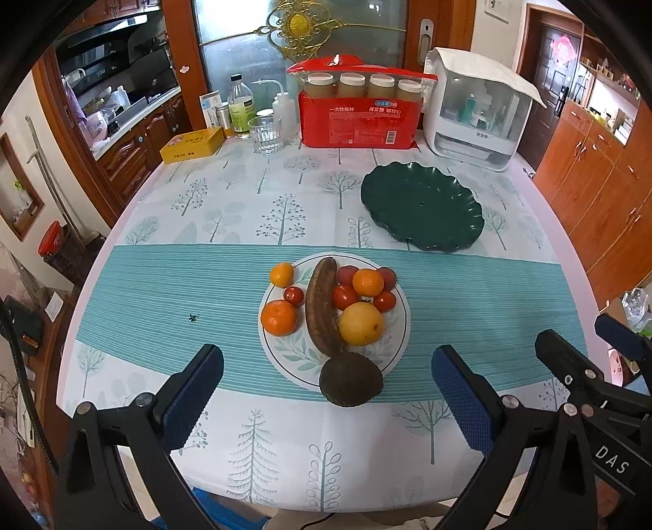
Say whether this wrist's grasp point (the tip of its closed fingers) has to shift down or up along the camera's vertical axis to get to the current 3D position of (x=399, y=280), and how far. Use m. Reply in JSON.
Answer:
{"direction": "up", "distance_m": 0.028}

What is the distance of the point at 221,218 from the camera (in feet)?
1.43

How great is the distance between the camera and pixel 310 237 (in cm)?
40.3

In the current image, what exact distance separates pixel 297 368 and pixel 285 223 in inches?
9.66

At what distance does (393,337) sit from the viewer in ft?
1.02

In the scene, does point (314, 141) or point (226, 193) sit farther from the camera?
point (314, 141)

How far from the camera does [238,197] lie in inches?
18.47

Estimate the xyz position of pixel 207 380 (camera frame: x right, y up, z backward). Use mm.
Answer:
(-50, -44, -91)

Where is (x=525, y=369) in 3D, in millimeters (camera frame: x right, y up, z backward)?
(302, -140, -265)

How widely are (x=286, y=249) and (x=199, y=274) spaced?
0.15m

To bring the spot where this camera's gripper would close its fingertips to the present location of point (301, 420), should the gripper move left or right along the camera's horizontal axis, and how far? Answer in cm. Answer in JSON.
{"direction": "left", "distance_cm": 2.6}

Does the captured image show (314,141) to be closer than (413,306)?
No

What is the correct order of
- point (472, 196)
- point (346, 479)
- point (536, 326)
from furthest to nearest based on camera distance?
point (472, 196), point (536, 326), point (346, 479)

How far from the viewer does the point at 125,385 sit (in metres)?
0.26

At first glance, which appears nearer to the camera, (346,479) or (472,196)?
(346,479)

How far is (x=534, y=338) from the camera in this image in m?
0.29

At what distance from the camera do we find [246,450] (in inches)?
9.17

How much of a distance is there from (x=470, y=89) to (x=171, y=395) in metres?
0.69

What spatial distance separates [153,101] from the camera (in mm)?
1204

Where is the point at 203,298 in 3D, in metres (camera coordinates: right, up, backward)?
(-0.182, -0.034, -0.345)

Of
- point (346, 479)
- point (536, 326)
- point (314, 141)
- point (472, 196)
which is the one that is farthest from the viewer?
point (314, 141)

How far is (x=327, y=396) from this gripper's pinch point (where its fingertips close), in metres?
0.14

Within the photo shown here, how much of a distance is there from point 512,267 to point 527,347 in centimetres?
15.2

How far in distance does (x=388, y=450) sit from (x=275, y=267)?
0.28 meters

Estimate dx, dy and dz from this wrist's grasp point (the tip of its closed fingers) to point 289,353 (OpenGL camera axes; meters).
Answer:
(-0.043, -0.062, -0.171)

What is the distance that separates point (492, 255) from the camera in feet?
1.24

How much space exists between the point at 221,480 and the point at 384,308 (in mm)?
308
